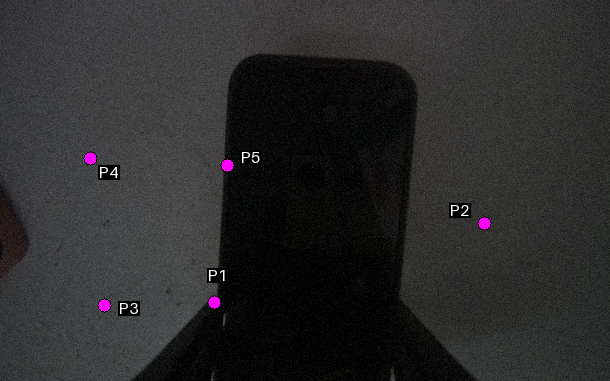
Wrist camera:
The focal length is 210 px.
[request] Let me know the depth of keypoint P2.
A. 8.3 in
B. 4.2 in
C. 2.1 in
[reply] B.
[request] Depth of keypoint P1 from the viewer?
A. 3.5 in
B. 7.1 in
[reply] A.
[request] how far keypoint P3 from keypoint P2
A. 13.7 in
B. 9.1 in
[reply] B.
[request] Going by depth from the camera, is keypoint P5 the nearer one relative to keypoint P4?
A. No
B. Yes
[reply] B.
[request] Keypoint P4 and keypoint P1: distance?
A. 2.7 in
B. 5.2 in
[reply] B.
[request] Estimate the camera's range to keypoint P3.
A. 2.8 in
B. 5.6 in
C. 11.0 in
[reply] B.
